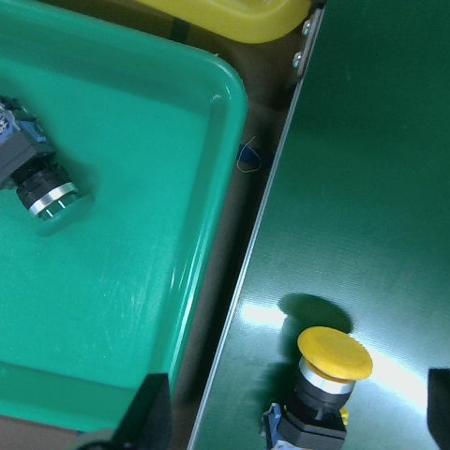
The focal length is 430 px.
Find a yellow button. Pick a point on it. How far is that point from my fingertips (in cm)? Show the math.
Where the fingertips would meet: at (296, 385), depth ≈ 16.0 cm
Yellow button: at (335, 353), depth ≈ 21.6 cm
Forward = object depth - fingertip depth = 21.6 - 16.0 = 5.6 cm
Right of the fingertips ≈ 2.3 cm
Down from the fingertips ≈ 0.6 cm
Distance = √(forward² + right² + down²) = √(5.6² + 2.3² + 0.6²) = 6.1 cm
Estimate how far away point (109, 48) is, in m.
0.239
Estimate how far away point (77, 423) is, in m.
0.284
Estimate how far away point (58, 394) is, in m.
0.291
